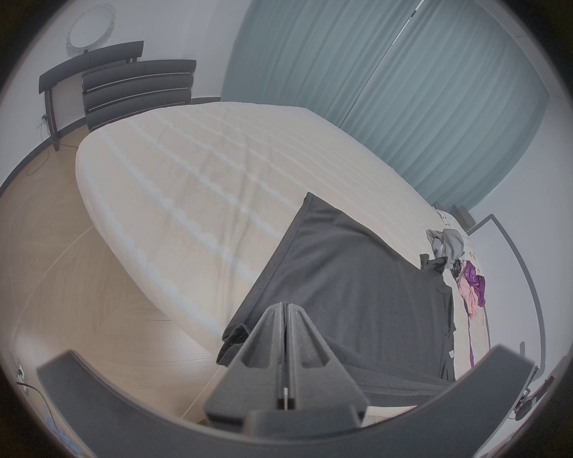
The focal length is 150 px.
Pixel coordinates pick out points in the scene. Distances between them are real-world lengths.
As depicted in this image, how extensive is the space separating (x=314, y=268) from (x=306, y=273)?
16 mm

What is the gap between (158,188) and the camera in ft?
0.633

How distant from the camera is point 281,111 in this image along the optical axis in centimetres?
72.5

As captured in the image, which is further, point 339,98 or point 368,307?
point 339,98

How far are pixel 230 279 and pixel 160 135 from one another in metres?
0.360

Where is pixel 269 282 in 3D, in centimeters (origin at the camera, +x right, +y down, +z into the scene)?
(-2.0, 6.6, 18.5)

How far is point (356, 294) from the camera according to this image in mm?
223

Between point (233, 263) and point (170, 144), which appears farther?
point (170, 144)

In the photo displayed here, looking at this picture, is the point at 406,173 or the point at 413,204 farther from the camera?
the point at 406,173

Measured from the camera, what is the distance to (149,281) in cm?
14.0

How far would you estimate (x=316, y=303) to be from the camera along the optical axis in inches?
7.47

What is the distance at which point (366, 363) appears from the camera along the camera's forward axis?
0.153 metres

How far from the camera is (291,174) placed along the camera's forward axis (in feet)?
1.135

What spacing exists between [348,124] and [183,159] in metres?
1.582

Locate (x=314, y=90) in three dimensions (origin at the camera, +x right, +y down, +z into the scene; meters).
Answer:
(0.290, -1.380, 1.195)

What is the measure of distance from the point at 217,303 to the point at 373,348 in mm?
226

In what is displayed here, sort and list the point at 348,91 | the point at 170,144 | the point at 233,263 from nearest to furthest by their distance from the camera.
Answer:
1. the point at 233,263
2. the point at 170,144
3. the point at 348,91

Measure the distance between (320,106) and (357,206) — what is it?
1.478m

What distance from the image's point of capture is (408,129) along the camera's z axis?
40.63 inches

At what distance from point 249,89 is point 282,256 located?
7.027 ft

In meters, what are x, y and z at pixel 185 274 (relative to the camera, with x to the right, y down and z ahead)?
(-0.115, 0.051, 0.155)

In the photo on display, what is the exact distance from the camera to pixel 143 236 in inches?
6.05

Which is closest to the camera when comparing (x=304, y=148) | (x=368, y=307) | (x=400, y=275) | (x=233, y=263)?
(x=233, y=263)
